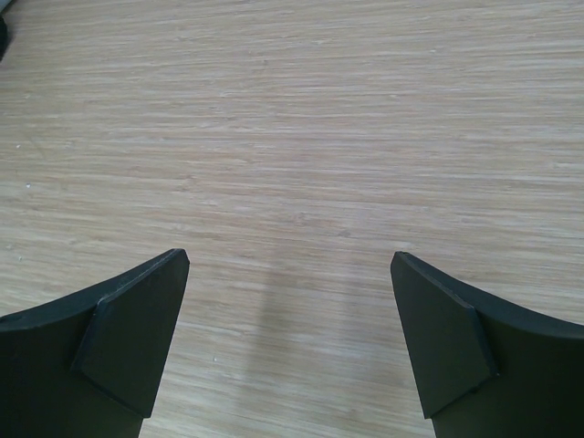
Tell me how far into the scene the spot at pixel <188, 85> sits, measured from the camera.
352 mm

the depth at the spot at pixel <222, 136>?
315 mm

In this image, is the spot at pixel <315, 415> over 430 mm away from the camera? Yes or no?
no

